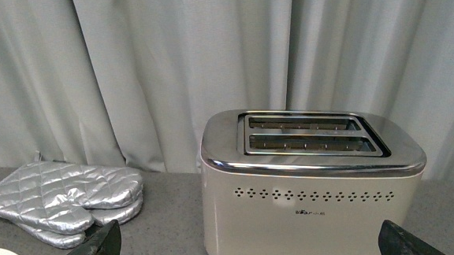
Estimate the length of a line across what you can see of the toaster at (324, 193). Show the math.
Physical size ≈ 22.6 cm
Edges: (202, 191), (412, 196)
Apparent size = √((412 - 202)² + (196 - 191)²) = 210 px
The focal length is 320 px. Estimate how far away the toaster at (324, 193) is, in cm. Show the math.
Distance = focal length × physical size / apparent size = 320 × 22.6 / 210 = 34.4 cm
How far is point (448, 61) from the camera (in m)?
0.504
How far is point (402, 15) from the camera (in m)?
0.470
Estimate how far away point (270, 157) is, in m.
0.328
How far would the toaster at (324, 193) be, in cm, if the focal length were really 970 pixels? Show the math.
Distance = focal length × physical size / apparent size = 970 × 22.6 / 210 = 104.4 cm
